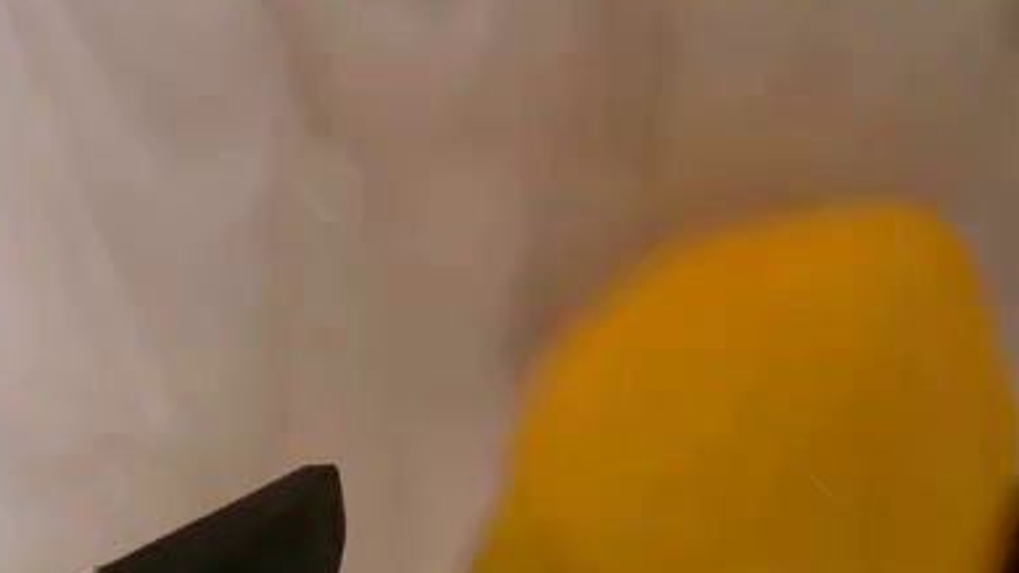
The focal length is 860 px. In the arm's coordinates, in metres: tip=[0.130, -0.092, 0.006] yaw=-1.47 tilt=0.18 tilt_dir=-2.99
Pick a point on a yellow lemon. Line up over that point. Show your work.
Yellow lemon: at (740, 518)
Spot straight below the gripper: (643, 516)
Gap right in the image ≈ 0.006 m
Gap up in the image ≈ 0.019 m
Image right, in the arm's axes = (cos(yaw), sin(yaw)) = (cos(-1.47), sin(-1.47)) = (0.101, -0.995)
Image up, in the arm's axes = (-sin(yaw), cos(yaw)) = (0.995, 0.101)
Move = gap right * image right + gap up * image up = 0.006 * (0.101, -0.995) + 0.019 * (0.995, 0.101) = (0.020, -0.004) m
New position = tip + move = (0.130, -0.092) + (0.020, -0.004) = (0.150, -0.096) m
Length of the move = sqrt(0.020^2 + (-0.004)^2) = 0.02040 m
Lined up before moving (within 0.02 m)? 0.02040 >= 0.02, so no
